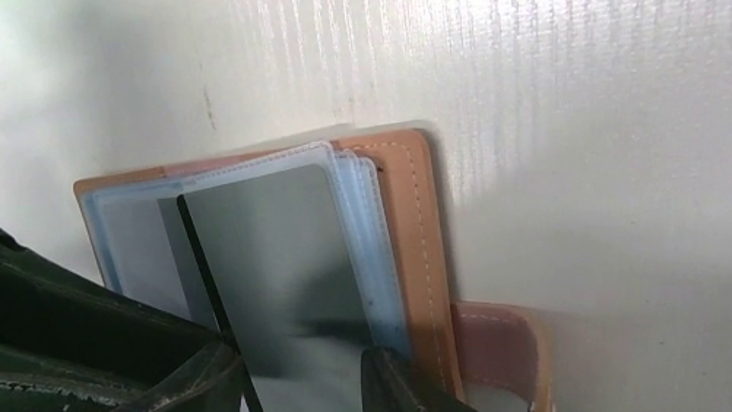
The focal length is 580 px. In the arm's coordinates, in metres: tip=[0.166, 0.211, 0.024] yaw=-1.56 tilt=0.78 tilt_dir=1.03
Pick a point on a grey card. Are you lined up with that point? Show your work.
Grey card: pixel (272, 237)
Spot straight below the gripper: (330, 336)
Offset right in the image ~ -0.020 m
Offset up in the image ~ 0.024 m
Image right, in the arm's axes = (cos(yaw), sin(yaw)) = (cos(-1.56), sin(-1.56)) = (0.011, -1.000)
Image up, in the arm's axes = (-sin(yaw), cos(yaw)) = (1.000, 0.011)
Move = offset right * image right + offset up * image up = -0.020 * (0.011, -1.000) + 0.024 * (1.000, 0.011) = (0.024, 0.020) m
New position = tip + move = (0.166, 0.211) + (0.024, 0.020) = (0.190, 0.231) m
Length of the move = sqrt(0.024**2 + 0.020**2) = 0.031 m
Lined up (within 0.02 m)? 0.031 >= 0.02, so no
